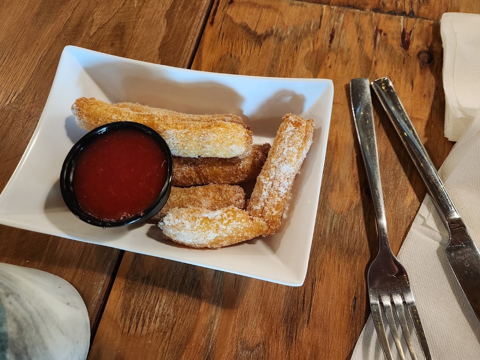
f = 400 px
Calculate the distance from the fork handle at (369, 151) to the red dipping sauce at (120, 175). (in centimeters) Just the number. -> 16.5
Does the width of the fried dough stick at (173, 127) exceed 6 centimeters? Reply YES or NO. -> NO
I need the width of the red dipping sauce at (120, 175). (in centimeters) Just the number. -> 5.8
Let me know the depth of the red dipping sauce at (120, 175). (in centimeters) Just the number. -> 23.3
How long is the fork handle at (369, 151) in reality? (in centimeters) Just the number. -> 12.0
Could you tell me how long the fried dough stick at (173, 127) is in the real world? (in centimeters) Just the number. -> 11.5
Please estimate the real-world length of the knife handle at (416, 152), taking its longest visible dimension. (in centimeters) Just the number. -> 11.5
